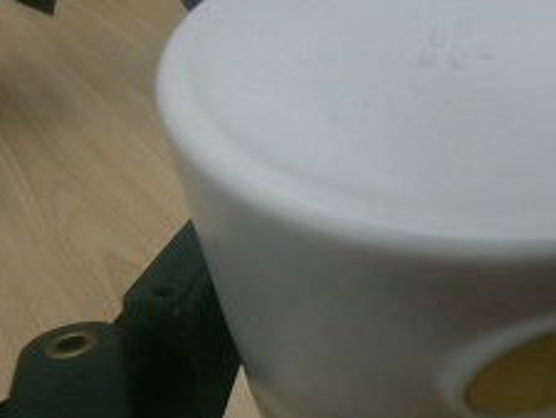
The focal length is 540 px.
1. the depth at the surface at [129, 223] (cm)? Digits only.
28.5
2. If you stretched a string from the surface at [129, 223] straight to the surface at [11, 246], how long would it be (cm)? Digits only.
5.4
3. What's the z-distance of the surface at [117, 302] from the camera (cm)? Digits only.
25.1
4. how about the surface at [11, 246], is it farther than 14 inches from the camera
No.
